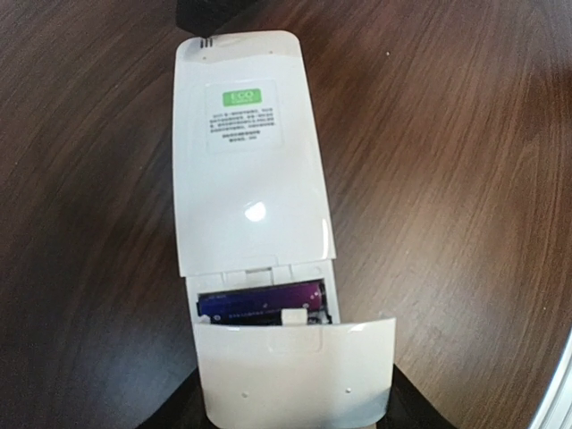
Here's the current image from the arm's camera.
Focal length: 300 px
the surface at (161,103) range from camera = 4.8 in
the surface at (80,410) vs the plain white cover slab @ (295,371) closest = the plain white cover slab @ (295,371)
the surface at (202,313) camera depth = 3.8 in
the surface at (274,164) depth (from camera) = 4.1 in
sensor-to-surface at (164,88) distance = 4.9 in
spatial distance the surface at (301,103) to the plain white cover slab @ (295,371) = 3.7 in
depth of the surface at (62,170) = 4.4 in
